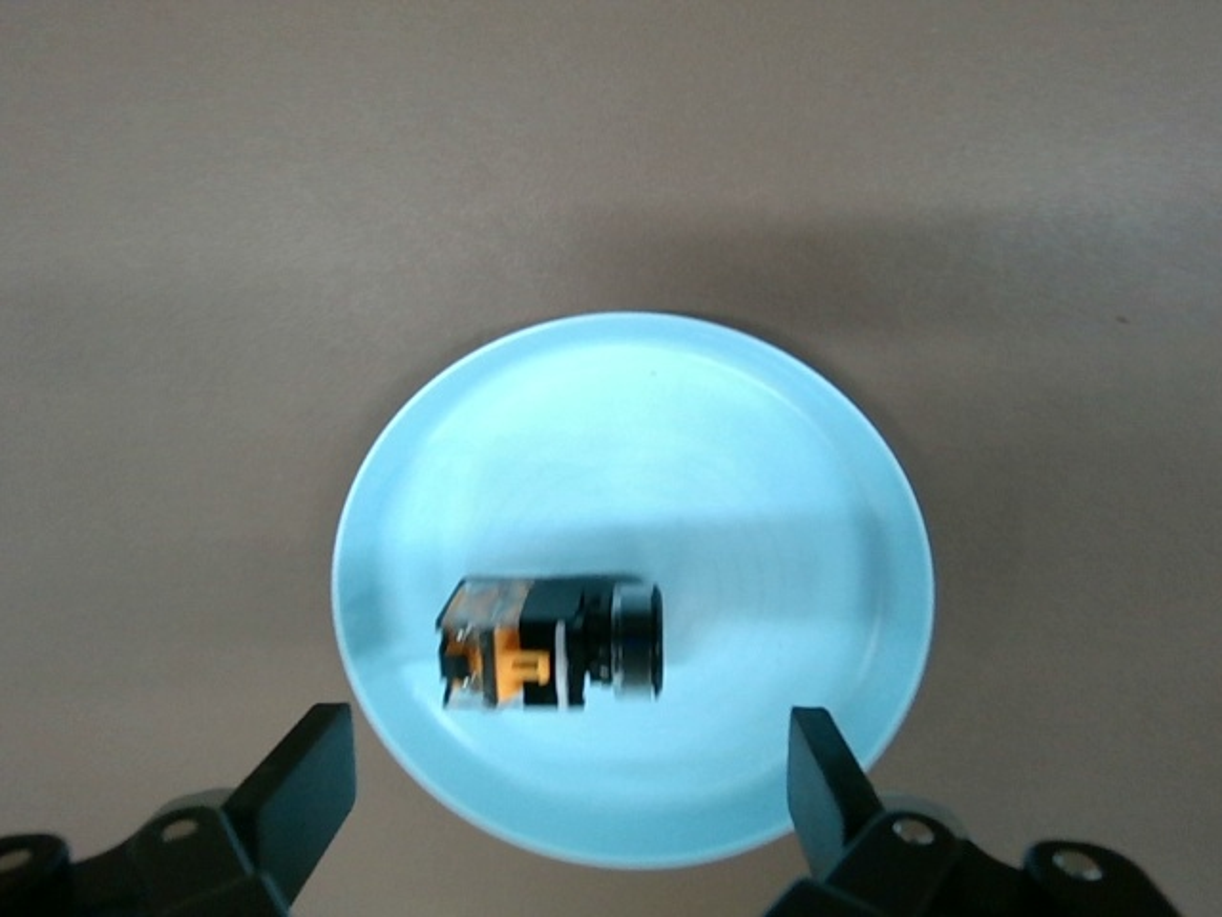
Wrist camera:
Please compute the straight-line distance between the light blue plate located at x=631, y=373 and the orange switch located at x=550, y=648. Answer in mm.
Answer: 83 mm.
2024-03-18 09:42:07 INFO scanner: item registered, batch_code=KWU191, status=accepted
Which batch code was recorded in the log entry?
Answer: The recorded batch code was KWU191.
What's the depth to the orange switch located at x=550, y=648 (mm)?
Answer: 212 mm.
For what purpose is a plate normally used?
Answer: Holding or serving food.
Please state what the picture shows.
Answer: The picture shows a small black and orange device lying on a light blue plate, with two dark gripper fingers at the bottom edge.
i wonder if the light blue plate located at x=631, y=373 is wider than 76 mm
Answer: Yes.
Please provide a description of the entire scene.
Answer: A light blue round plate rests on a plain brownish-grey surface, and a small black and orange component with a cylindrical end lies on it. Two dark gripper fingers are visible at the lower left and lower right of the picture.
